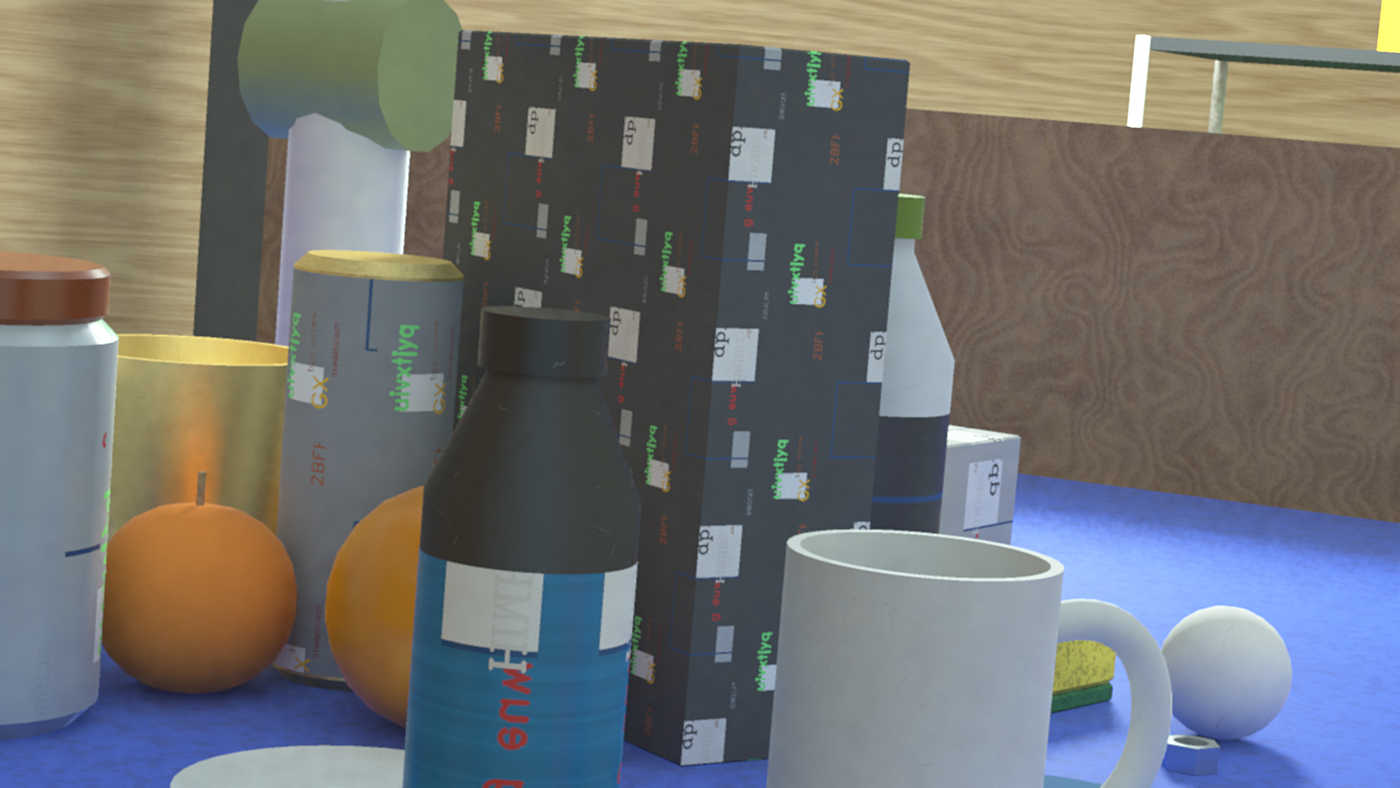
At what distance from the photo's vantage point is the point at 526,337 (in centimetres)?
61.4

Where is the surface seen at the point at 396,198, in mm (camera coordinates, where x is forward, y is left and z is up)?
(1161, 130, 84)

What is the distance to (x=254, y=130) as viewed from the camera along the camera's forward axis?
308.8cm

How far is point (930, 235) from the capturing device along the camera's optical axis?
1.507 metres

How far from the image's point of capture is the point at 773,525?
789 mm

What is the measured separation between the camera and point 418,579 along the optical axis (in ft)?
2.062

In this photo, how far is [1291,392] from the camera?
1.437 meters

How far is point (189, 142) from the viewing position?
3.665 metres

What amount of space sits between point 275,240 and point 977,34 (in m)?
2.407

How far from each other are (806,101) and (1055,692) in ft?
0.766

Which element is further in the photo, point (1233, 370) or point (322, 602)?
point (1233, 370)

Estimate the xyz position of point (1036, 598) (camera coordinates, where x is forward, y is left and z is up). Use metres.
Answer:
(0.624, -0.077, -0.047)

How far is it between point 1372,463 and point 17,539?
2.855 ft

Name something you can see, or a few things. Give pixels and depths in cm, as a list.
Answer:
- nut (1191, 755): 82.3 cm
- ball (1226, 672): 85.5 cm

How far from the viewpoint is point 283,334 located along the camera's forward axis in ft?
3.814

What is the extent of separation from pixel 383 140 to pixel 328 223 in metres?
0.042

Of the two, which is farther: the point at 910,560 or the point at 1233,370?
the point at 1233,370
